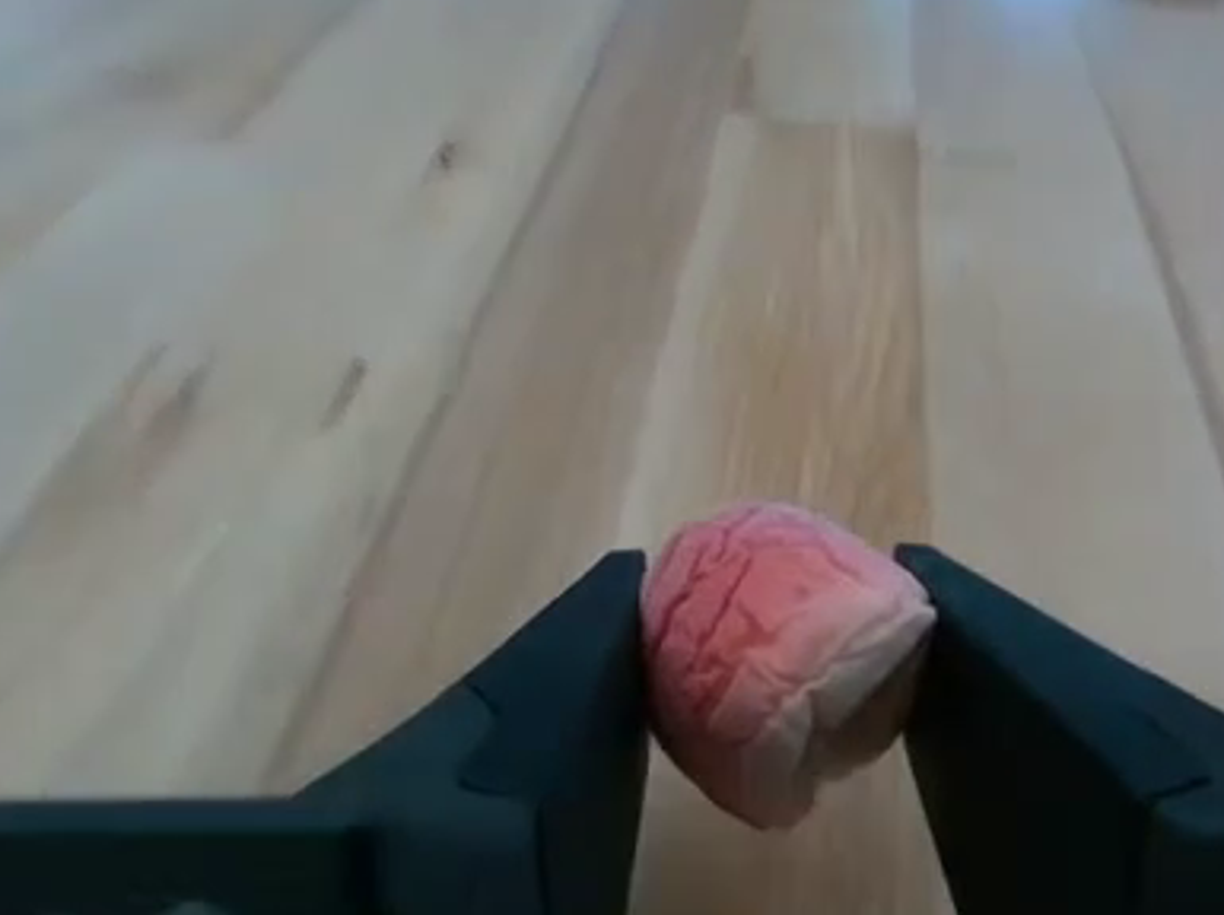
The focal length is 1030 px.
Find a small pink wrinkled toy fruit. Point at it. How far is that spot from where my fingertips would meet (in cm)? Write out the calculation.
Where the fingertips would meet: pixel (767, 598), depth: about 11.0 cm
Small pink wrinkled toy fruit: pixel (783, 611), depth: about 8.6 cm
Forward = object depth - fingertip depth = 8.6 - 11.0 = -2.4 cm
Right of the fingertips: about -0.1 cm
Down from the fingertips: about -0.3 cm
Distance = sqrt(forward^2 + right^2 + down^2) = sqrt((-2.4)^2 + (-0.1)^2 + (-0.3)^2) = 2.4 cm
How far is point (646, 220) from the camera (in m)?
0.207
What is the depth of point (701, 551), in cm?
9.5
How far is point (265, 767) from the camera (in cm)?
12.1
